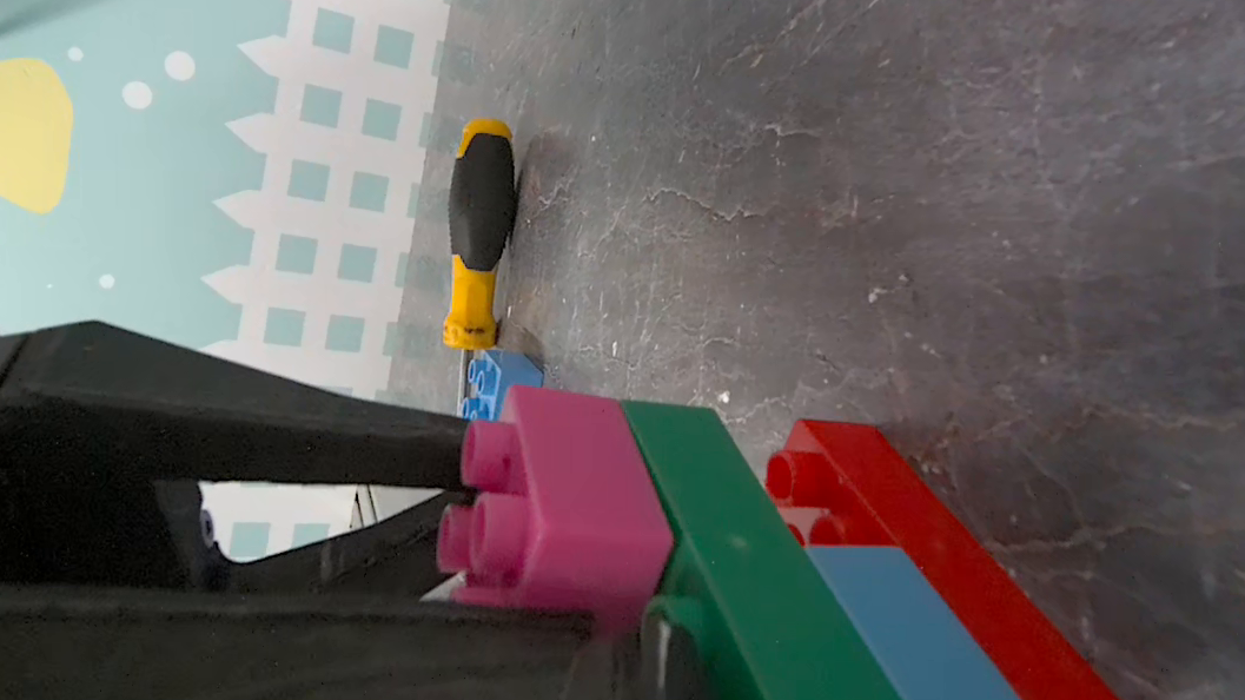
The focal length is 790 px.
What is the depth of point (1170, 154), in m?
0.111
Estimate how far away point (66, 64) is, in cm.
59.9
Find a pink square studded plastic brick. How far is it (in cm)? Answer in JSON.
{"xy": [563, 542], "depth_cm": 10.0}
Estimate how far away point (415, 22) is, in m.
0.694
